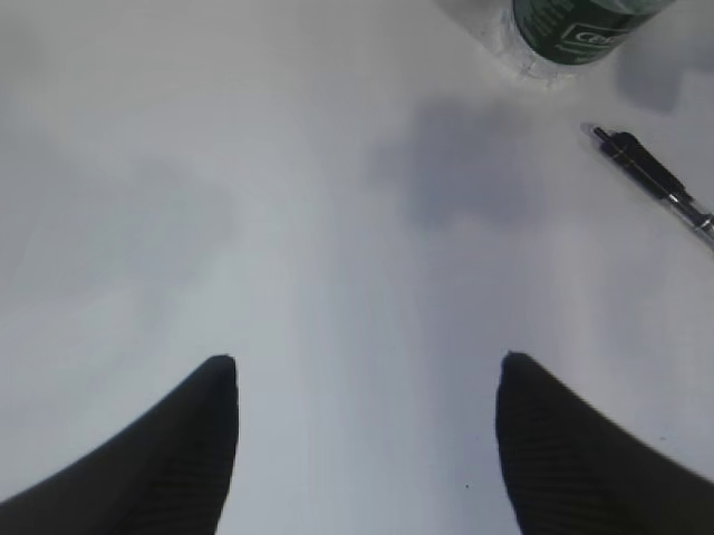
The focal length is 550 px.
Relative to the end effector, the bottle falls on the right.
Relative to the end effector, the black pen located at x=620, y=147 falls on the right.
For pointing at the black pen, the required shift in the wrist image is up.
